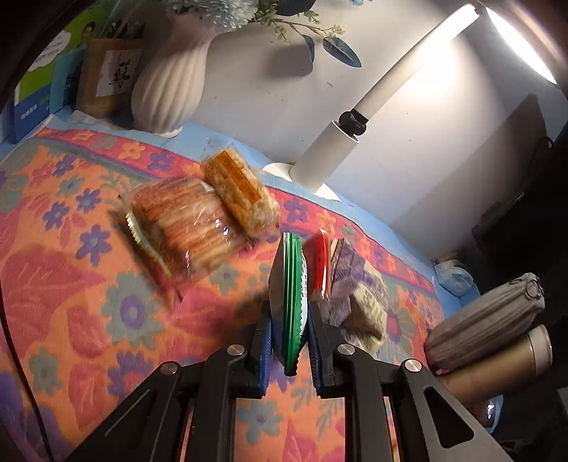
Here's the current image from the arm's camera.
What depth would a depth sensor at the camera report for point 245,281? 17.2 cm
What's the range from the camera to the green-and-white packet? 9.8 cm
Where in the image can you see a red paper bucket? Can't see any red paper bucket
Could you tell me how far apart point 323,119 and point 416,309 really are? 33.5 cm
